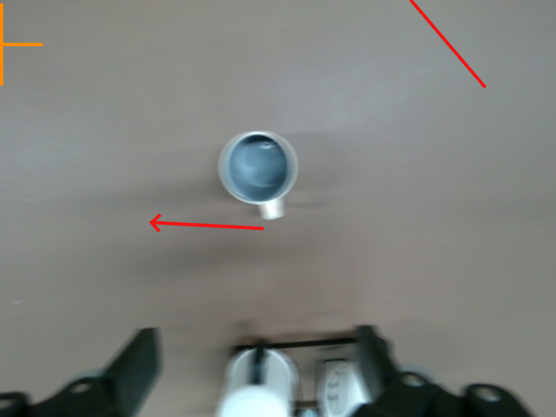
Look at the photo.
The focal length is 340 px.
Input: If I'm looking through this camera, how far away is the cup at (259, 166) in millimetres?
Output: ~470 millimetres
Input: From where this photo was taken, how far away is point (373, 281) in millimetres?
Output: ~506 millimetres
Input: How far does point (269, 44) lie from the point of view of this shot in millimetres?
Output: ~440 millimetres
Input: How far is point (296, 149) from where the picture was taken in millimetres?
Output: ~469 millimetres
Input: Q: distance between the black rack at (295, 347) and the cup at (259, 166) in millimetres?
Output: ~292 millimetres
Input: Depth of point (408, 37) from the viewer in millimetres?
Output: ~433 millimetres
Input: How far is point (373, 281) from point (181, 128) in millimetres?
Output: ~356 millimetres
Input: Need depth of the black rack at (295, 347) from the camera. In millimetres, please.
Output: ~532 millimetres
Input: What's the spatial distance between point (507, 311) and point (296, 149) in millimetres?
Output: ~406 millimetres
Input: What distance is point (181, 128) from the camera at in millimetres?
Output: ~467 millimetres
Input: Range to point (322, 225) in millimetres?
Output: ~490 millimetres
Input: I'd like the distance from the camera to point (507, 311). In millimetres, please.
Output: ~510 millimetres
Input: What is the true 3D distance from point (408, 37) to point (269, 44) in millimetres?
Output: ~181 millimetres
